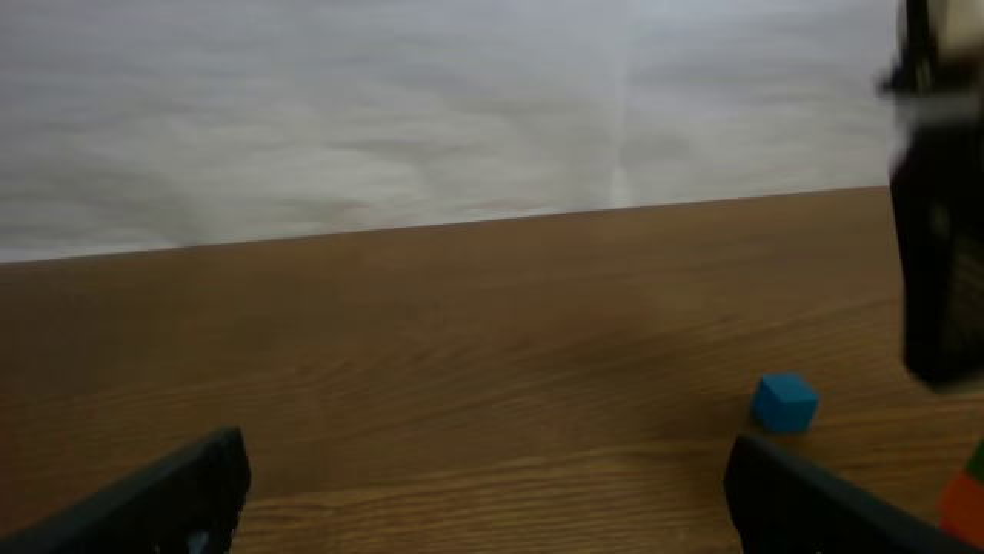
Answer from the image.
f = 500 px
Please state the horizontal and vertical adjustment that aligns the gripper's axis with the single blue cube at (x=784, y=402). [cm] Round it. 18 cm right / 13 cm down
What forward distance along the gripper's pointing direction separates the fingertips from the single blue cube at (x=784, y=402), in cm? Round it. 19 cm
